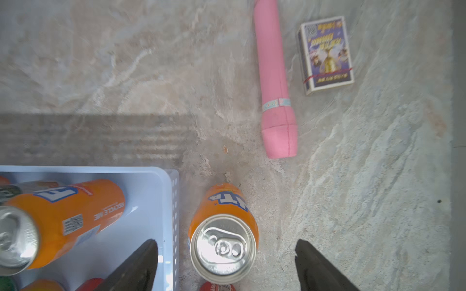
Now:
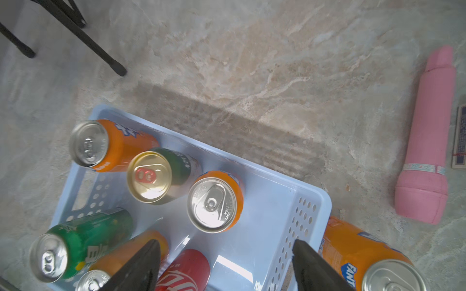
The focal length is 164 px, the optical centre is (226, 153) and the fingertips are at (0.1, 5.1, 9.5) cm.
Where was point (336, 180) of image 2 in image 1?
[212, 147]
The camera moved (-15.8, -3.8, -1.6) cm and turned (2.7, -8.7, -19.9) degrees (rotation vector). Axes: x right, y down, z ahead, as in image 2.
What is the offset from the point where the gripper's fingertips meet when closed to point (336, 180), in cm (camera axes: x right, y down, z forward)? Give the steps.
In image 1: (212, 147)
Lens distortion: small
Without the rotation = (212, 147) rotated by (-2.7, 8.7, 19.9) degrees = (238, 154)
Shift in x = 238 - 336 = -98 px
Pixels from centre = 238 - 226 = 12 px
Depth = (focal length * move right - pixels from centre * move ahead) / shift = (164 * (-15.8) - 12 * (-1.6)) / (-98) = (-2591.2 - (-19.2)) / (-98) = -2572 / (-98) = 26.2 cm
Right of the camera: about 17.6 cm
Down from the camera: about 4.1 cm
Offset = (right, down, depth) - fingertips = (17.6, 4.1, 26.2) - (0.1, 5.1, 9.5) = (17.5, -1.0, 16.7) cm
Would closing now pinch that exact spot? no
